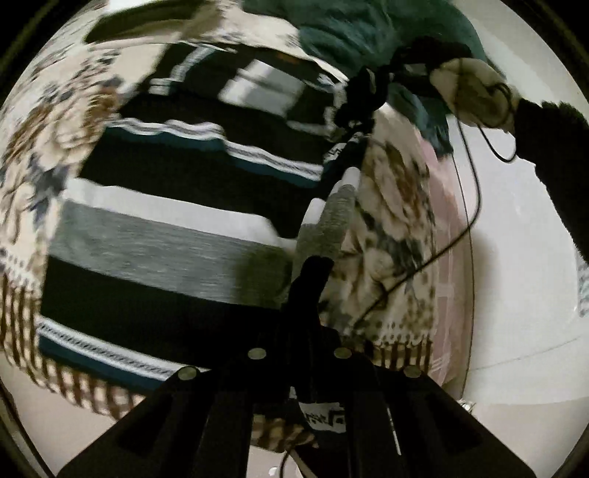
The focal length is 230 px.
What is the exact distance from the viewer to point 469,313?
448 mm

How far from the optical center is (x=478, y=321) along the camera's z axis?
0.43 m

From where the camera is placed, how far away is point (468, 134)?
48.5cm

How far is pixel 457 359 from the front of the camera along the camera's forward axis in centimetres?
41.4

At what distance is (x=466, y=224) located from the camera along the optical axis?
0.51m

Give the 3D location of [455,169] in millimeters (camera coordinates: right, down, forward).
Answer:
(505, -266, 541)

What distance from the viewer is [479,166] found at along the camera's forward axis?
46.4 centimetres

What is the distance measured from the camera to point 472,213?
0.49 meters

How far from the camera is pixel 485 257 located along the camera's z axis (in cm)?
44.5

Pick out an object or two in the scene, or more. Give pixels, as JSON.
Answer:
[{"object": "striped sweater", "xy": [177, 243]}]
